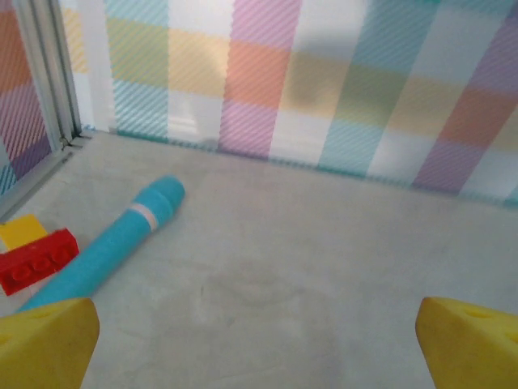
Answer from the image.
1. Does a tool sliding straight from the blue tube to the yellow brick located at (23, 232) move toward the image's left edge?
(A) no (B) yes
B
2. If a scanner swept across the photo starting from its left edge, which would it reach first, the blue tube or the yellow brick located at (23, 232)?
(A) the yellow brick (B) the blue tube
A
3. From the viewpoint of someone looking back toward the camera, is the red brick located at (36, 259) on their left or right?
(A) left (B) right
B
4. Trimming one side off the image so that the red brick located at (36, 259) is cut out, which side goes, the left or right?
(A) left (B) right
A
